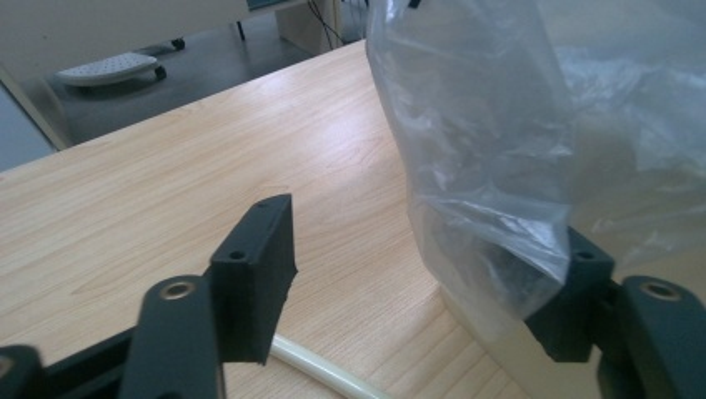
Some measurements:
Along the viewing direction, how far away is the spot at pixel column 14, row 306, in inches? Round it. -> I'd say 9in.
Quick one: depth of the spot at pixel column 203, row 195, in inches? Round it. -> Roughly 11in from the viewpoint.
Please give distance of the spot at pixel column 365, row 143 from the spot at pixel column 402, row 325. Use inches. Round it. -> Somewhere around 7in.
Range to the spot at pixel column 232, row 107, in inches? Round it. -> Close to 15in.
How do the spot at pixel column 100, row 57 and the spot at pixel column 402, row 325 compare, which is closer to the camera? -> The spot at pixel column 402, row 325 is the nearer one.
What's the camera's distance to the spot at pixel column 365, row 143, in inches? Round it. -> The spot at pixel column 365, row 143 sits about 13in away.
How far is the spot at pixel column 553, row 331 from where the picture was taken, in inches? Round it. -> About 3in.
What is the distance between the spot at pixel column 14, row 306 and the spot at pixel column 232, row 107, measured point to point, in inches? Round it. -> Roughly 9in in a straight line.
